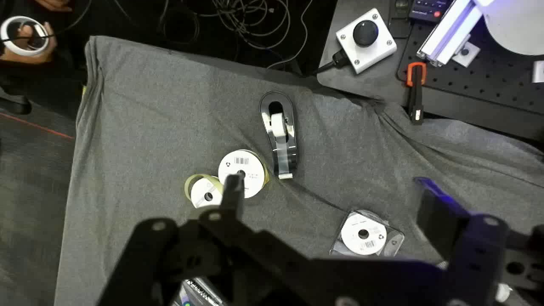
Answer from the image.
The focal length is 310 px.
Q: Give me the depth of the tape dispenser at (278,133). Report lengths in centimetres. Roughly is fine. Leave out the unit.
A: 61
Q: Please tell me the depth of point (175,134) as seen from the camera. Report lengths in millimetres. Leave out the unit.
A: 700
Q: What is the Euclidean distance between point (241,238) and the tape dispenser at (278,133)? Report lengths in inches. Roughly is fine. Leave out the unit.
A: 21
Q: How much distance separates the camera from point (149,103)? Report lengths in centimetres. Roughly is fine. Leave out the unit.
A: 71
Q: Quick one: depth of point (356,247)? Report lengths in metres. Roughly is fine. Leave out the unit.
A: 0.59
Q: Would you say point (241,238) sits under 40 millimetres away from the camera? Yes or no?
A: no
